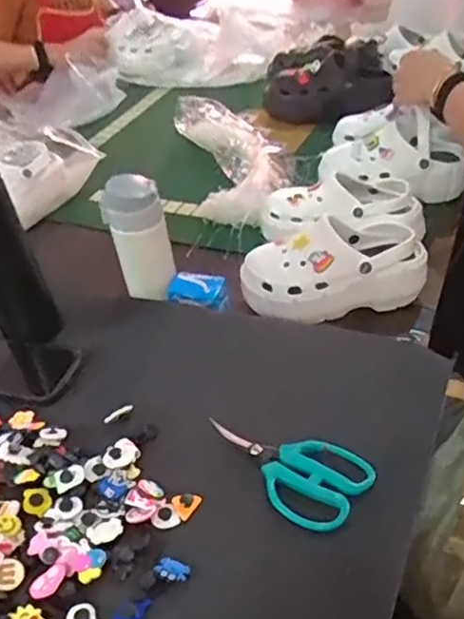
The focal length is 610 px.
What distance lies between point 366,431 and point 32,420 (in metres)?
0.36

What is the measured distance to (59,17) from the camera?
5.803 feet

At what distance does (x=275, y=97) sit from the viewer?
4.843 feet

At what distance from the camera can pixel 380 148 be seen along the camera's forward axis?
3.506ft

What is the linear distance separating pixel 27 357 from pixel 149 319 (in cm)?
14.6

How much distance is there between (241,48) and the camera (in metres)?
1.77

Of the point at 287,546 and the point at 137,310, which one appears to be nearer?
the point at 287,546

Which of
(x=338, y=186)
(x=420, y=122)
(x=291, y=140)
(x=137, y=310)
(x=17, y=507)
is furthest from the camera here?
(x=291, y=140)

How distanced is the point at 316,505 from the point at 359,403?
0.23 meters

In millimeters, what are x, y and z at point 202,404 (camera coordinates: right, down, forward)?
(-37, 118, 747)

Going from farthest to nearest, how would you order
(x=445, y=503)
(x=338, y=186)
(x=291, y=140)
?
(x=291, y=140) > (x=338, y=186) > (x=445, y=503)

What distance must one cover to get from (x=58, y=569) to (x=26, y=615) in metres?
0.04

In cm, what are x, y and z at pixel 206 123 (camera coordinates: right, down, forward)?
(-5.0, -38.6, 137.4)

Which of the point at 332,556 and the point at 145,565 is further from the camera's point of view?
the point at 332,556

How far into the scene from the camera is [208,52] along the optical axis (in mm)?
1750

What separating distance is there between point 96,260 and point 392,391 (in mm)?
622

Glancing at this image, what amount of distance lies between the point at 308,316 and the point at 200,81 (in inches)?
45.38

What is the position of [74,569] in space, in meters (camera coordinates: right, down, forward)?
(-0.119, 0.196, 0.447)

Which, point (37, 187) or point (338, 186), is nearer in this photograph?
point (338, 186)

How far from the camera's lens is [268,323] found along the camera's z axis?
69.5cm

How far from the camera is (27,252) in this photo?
0.67m

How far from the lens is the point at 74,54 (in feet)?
5.52

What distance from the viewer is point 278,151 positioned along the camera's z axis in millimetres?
1237
